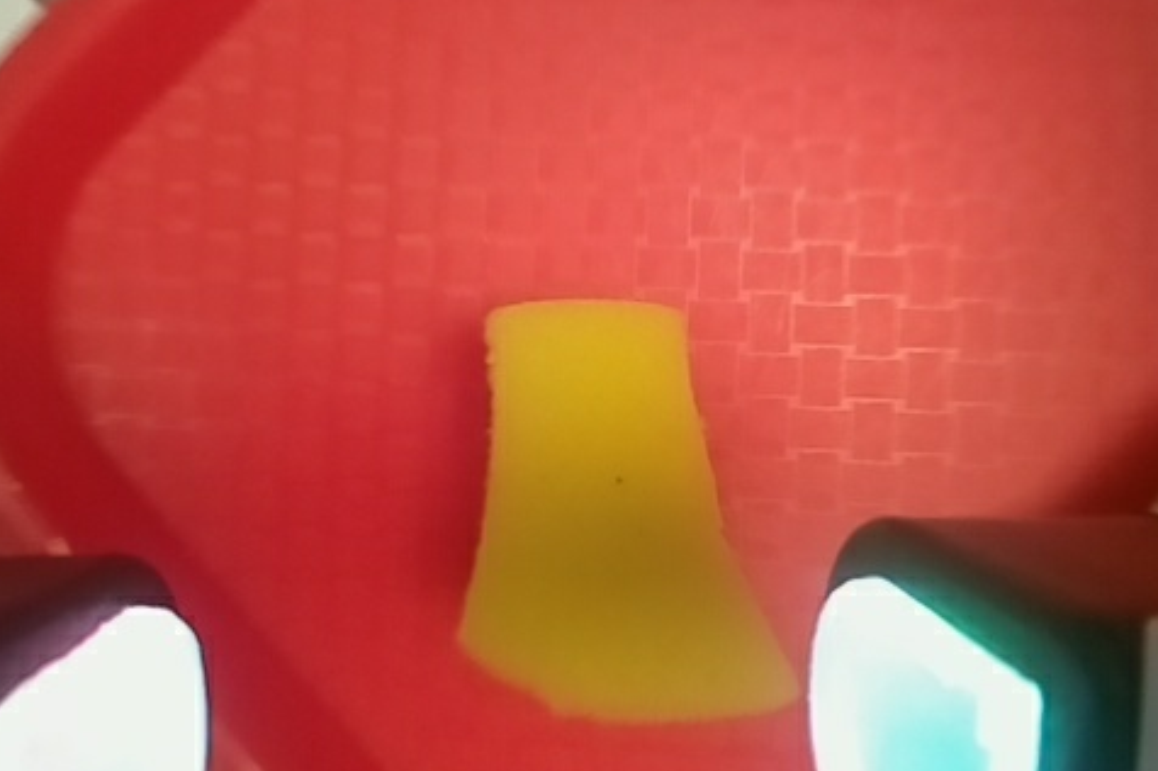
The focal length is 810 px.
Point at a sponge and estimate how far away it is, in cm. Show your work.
Pixel: (609, 526)
Edges: (627, 302), (627, 721)
Size in the image = 721 - 302 = 419 px
Real size ≈ 5.3 cm
Distance from the camera = focal length * real size / size in the image = 810 * 5.3 / 419 = 10.2 cm
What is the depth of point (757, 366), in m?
0.13
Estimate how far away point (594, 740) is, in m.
0.13
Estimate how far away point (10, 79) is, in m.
0.12
